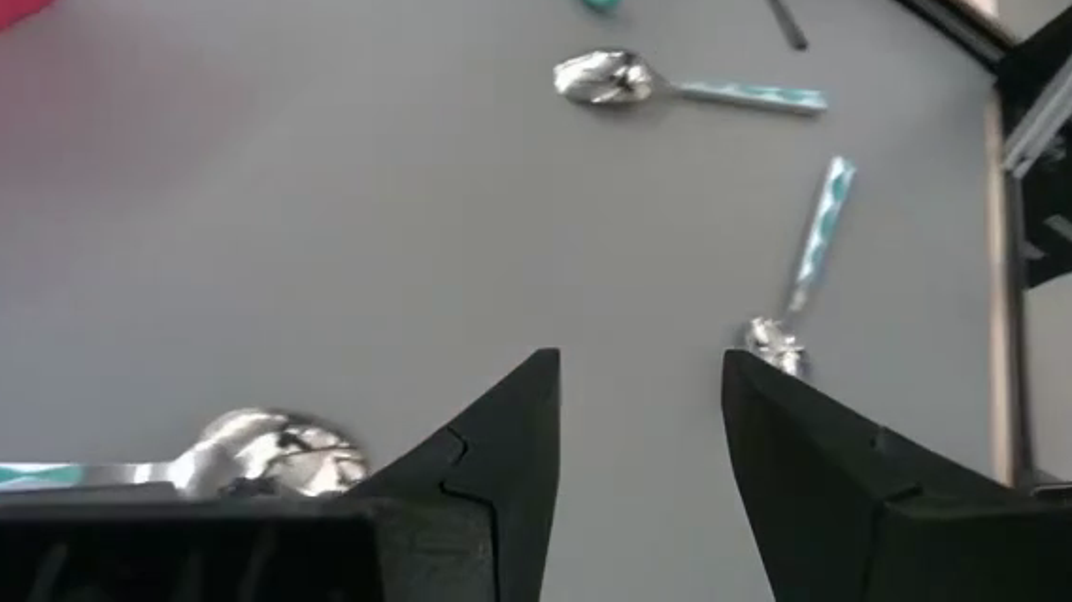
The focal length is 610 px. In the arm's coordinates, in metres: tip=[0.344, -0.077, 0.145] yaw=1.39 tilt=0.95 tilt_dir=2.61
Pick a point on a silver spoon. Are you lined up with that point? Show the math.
Silver spoon: pixel (769, 338)
Where the gripper would land if lowered straight down: (445, 499)
Gap right in the picture ≈ 0.154 m
Gap up in the picture ≈ 0.085 m
Picture right, in the arm's axes = (cos(yaw), sin(yaw)) = (cos(1.39), sin(1.39)) = (0.180, 0.984)
Picture up, in the arm's axes = (-sin(yaw), cos(yaw)) = (-0.984, 0.180)
Move = gap right · picture right + gap up · picture up = 0.154 · (0.180, 0.984) + 0.085 · (-0.984, 0.180) = (-0.056, 0.167) m
New position = tip + move = (0.344, -0.077) + (-0.056, 0.167) = (0.288, 0.090) m
Length of the move = √((-0.056)² + 0.167²) = 0.176 m
Lined up (within 0.02 m)? 0.176 ≥ 0.02, so no
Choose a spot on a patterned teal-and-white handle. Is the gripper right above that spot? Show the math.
Patterned teal-and-white handle: pixel (795, 100)
Where the gripper would land if lowered straight down: (445, 499)
Gap right in the picture ≈ 0.203 m
Gap up in the picture ≈ 0.265 m
Picture right, in the arm's axes = (cos(yaw), sin(yaw)) = (cos(1.39), sin(1.39)) = (0.180, 0.984)
Picture up, in the arm's axes = (-sin(yaw), cos(yaw)) = (-0.984, 0.180)
Move = gap right · picture right + gap up · picture up = 0.203 · (0.180, 0.984) + 0.265 · (-0.984, 0.180) = (-0.224, 0.247) m
New position = tip + move = (0.344, -0.077) + (-0.224, 0.247) = (0.120, 0.170) m
Length of the move = √((-0.224)² + 0.247²) = 0.333 m
Lined up (within 0.02 m)? 0.333 ≥ 0.02, so no
